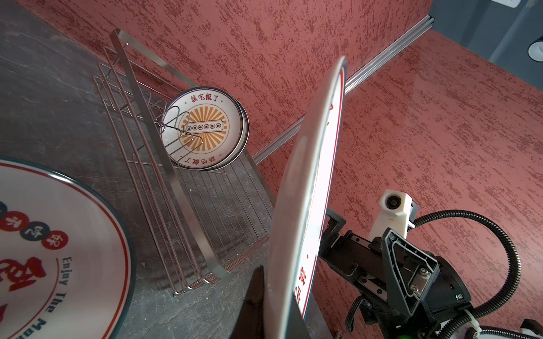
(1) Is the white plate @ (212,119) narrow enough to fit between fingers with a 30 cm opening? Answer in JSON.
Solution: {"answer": true}
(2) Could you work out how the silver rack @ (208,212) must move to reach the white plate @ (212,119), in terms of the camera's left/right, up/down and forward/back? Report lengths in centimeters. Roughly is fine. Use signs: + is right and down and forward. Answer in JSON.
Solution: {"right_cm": 1, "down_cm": -19, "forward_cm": -1}
